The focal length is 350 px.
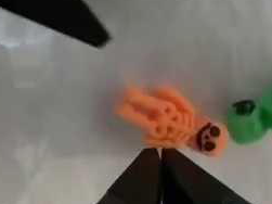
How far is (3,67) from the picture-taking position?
0.333 ft

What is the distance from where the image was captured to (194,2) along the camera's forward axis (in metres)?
0.108

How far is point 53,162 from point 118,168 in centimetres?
2.2

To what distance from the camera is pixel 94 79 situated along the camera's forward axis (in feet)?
0.354

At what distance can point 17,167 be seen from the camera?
0.110 m

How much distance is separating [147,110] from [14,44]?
4.4cm

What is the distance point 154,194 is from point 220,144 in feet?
0.171

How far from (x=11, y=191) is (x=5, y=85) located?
0.035 meters

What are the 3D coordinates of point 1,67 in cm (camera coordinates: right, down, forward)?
(-3.9, -1.0, 10.1)

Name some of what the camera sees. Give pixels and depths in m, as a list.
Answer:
- orange skeleton trinket (169, 118): 0.111 m

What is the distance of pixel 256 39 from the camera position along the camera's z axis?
0.376 ft

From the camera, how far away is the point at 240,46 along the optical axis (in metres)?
0.114

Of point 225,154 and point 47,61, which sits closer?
point 47,61

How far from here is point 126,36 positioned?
10.7 centimetres

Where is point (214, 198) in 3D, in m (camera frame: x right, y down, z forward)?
(0.016, 0.020, 0.072)

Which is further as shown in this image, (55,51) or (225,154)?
(225,154)

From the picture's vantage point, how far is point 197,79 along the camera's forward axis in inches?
4.53
